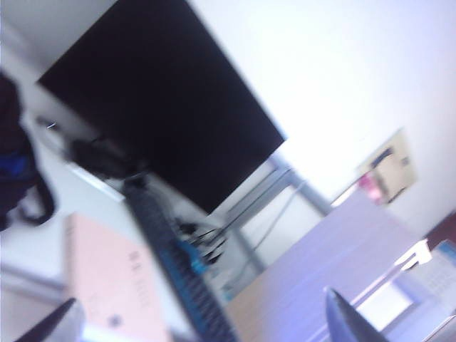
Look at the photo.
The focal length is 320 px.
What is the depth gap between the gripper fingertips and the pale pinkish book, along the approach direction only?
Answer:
29 centimetres.
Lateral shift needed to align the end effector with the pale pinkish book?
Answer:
Left by 18 centimetres.
